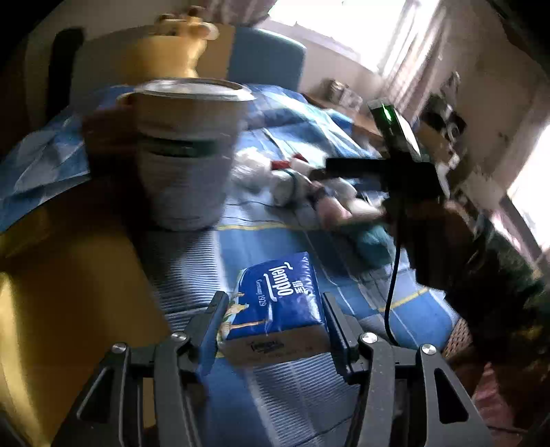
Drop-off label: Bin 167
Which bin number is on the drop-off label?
Bin 167

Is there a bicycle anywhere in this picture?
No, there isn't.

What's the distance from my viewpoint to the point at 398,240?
The picture puts the point at 398,240 at a depth of 201 mm.

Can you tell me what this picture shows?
Black gripper fingers hold a small blue and white packet over a surface covered in blue patterned fabric, with soft toys, a large shiny metallic container and another dark device nearby.

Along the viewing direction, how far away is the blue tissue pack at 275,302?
The estimated depth of the blue tissue pack at 275,302 from the camera is 97 mm.

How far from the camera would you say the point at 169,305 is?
The point at 169,305 has a depth from the camera of 182 mm.

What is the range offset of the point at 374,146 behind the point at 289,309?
In this image, the point at 374,146 is behind the point at 289,309 by roughly 990 mm.

